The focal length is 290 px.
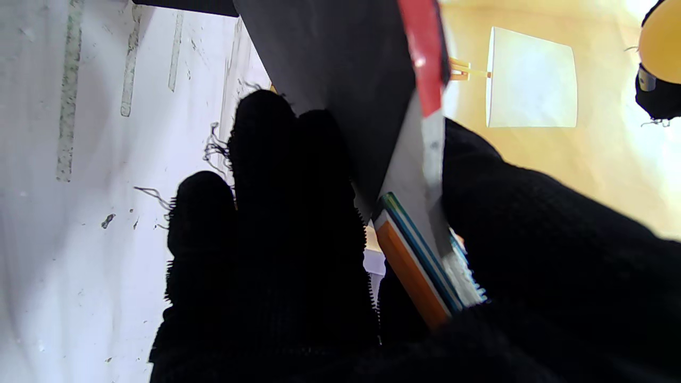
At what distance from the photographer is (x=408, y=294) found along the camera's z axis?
9.8 cm

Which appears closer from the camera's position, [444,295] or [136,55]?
[444,295]

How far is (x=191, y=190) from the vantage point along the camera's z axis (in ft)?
0.307

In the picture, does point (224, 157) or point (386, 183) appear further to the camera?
point (224, 157)

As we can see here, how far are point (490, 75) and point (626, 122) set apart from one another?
25.3 cm

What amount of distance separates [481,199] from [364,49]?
45mm

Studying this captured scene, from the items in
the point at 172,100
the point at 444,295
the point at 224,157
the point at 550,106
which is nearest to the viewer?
the point at 444,295

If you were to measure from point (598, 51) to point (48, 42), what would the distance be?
0.798 meters

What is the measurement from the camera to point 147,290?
0.859 ft

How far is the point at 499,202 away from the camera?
65 mm

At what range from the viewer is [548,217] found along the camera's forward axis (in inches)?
2.32

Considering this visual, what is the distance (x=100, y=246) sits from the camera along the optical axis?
0.663ft

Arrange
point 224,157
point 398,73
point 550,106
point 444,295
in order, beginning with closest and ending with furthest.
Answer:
point 398,73 < point 444,295 < point 224,157 < point 550,106

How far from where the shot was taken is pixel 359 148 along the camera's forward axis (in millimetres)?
93

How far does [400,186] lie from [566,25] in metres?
0.740

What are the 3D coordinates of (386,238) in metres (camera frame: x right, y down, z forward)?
(0.016, 0.015, 0.096)

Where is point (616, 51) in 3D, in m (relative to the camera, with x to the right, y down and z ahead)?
(0.541, -0.272, 0.554)

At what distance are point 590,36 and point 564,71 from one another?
100 millimetres

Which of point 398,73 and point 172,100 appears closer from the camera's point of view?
point 398,73

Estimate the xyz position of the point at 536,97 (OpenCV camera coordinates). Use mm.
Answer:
(372, -178, 544)

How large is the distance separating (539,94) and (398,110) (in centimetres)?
62.2

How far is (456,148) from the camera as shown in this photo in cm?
8.1

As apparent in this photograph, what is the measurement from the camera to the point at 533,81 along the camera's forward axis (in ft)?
1.812
